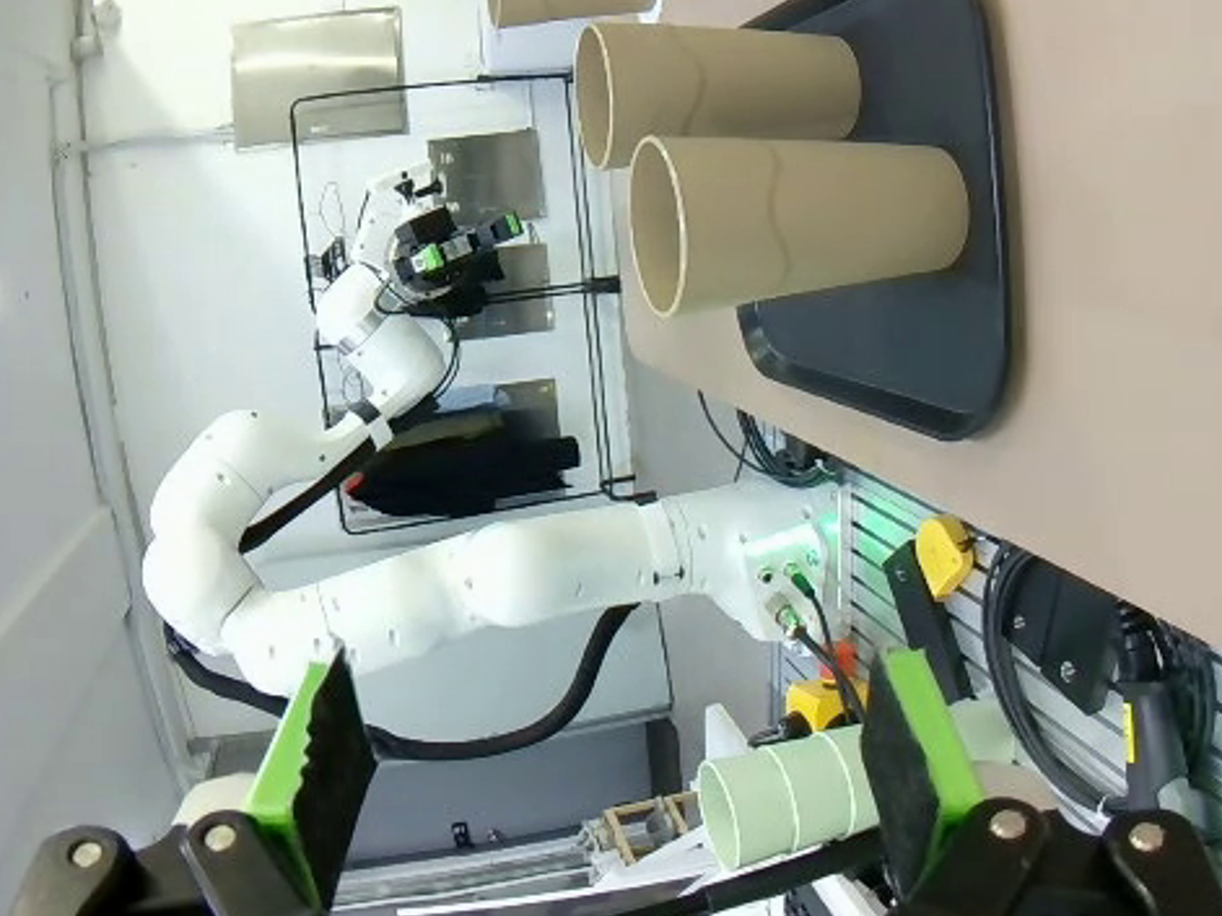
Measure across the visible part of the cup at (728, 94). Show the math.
Real span ≈ 17.1 cm
Endpoints: (577, 94), (860, 94)
Apparent span = 860 − 577 = 283 px
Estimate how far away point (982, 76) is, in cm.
39.6
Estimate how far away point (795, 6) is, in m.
0.56
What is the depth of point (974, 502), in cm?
47.8
